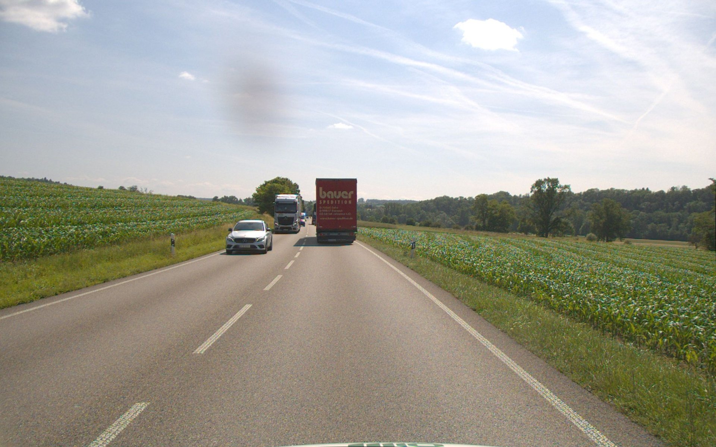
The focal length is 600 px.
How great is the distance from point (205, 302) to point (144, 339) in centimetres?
352

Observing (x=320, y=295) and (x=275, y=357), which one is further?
(x=320, y=295)

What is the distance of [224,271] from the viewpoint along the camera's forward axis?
17920 millimetres

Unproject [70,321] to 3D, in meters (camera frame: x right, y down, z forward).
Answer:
(-4.36, 1.44, 8.96)

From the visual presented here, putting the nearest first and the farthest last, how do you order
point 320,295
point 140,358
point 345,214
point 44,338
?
point 140,358
point 44,338
point 320,295
point 345,214

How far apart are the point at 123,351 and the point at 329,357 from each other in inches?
97.1

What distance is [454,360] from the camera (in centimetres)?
661

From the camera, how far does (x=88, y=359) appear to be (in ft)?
21.9

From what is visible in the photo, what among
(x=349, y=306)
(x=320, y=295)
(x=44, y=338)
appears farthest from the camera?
(x=320, y=295)

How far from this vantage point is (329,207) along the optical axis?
120 ft

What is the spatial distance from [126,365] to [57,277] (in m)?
8.38

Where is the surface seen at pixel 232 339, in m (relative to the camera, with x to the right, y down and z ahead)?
(-1.66, 1.45, 7.64)

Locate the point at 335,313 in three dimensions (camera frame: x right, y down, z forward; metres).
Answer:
(-0.47, 1.48, 9.99)

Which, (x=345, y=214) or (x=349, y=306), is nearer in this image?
(x=349, y=306)

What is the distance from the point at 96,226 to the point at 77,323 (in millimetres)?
20603

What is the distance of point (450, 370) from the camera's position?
630 cm

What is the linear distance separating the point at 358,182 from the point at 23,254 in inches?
836

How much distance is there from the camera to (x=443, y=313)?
32.9 ft

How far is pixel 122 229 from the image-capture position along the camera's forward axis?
1155 inches

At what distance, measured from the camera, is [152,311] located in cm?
996

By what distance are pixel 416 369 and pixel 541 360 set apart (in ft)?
4.85

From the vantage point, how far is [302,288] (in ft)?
44.4

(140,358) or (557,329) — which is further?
(557,329)
